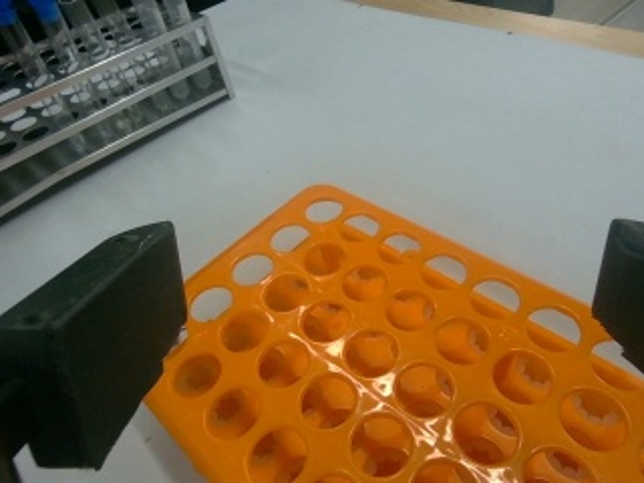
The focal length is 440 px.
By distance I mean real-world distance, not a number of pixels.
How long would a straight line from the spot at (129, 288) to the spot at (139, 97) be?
roughly 33 cm

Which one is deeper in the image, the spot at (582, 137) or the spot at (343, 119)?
the spot at (343, 119)

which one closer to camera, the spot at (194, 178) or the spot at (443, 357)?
the spot at (443, 357)

